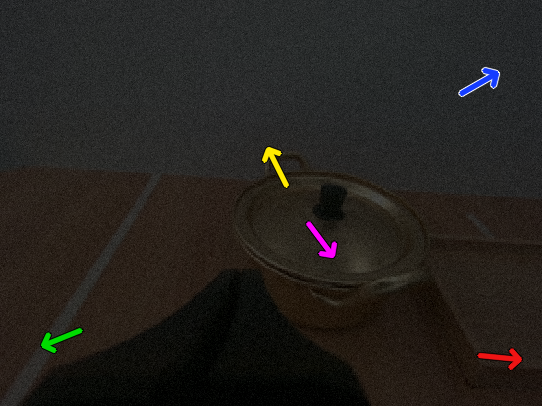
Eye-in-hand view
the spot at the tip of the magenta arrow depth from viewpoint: 24 centimetres
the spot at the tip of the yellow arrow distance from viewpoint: 47 centimetres
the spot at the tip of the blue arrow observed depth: 42 centimetres
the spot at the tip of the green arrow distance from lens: 24 centimetres
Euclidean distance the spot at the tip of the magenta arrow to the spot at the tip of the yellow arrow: 26 centimetres
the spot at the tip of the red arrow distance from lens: 25 centimetres
